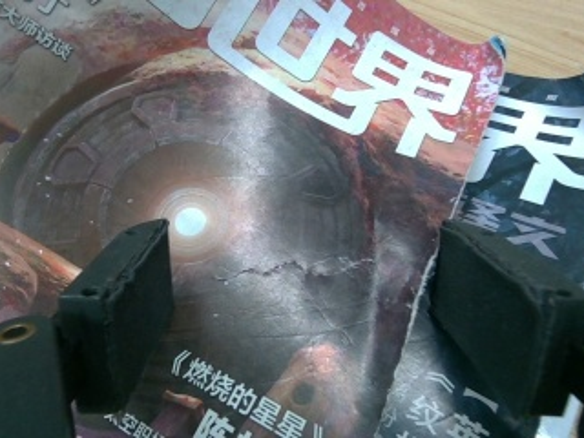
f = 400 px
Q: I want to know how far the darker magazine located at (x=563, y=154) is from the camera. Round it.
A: about 0.12 meters
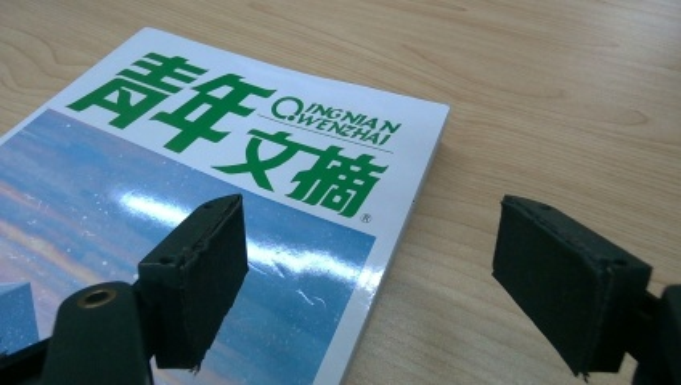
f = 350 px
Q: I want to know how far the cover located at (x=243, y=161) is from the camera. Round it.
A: about 0.15 meters
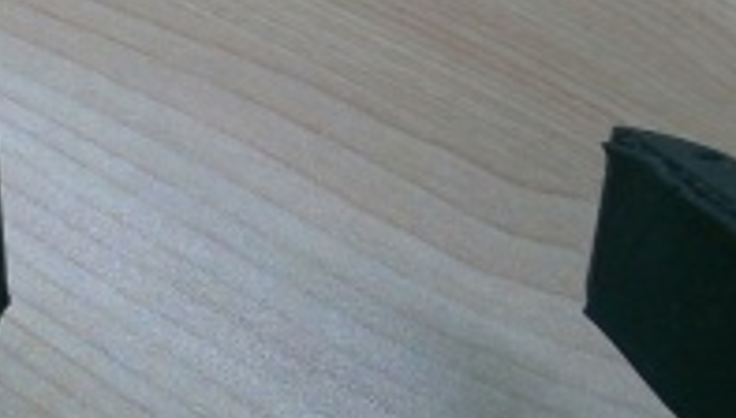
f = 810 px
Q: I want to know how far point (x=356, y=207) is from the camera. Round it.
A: about 0.15 meters
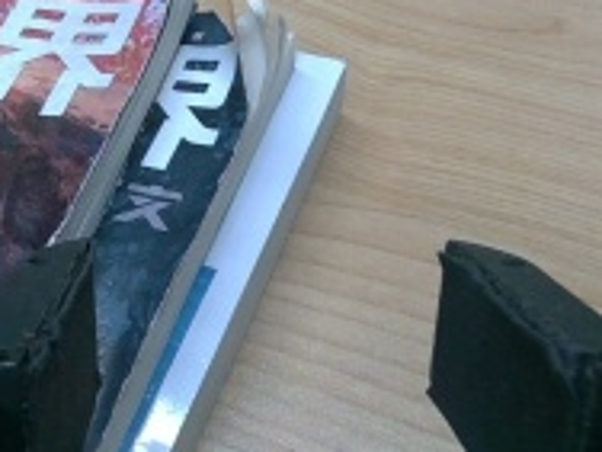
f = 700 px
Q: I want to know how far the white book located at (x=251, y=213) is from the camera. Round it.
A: about 0.16 meters
